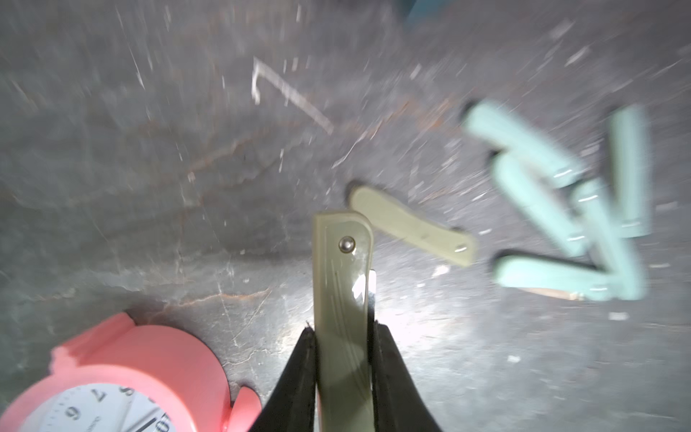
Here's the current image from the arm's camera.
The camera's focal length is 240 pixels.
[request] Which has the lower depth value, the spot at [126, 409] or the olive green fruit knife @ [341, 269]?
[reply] The olive green fruit knife @ [341, 269] sits closer.
